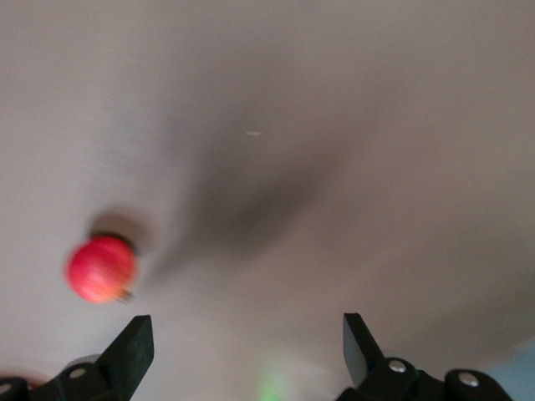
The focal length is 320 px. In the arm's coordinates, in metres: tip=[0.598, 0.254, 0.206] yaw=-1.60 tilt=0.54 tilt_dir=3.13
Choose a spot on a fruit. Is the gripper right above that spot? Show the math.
Fruit: pixel (100, 268)
Spot straight below the gripper: (253, 133)
Offset right in the picture ≈ -0.177 m
Offset up in the picture ≈ -0.134 m
Picture right, in the arm's axes = (cos(yaw), sin(yaw)) = (cos(-1.60), sin(-1.60)) = (-0.029, -1.000)
Picture up, in the arm's axes = (-sin(yaw), cos(yaw)) = (1.000, -0.029)
Move = offset right × picture right + offset up × picture up = -0.177 × (-0.029, -1.000) + (-0.134) × (1.000, -0.029) = (-0.129, 0.181) m
Target = tip + move = (0.598, 0.254) + (-0.129, 0.181) = (0.469, 0.435) m
Length of the move = √((-0.129)² + 0.181²) = 0.222 m
Lined up (within 0.02 m)? 0.222 ≥ 0.02, so no
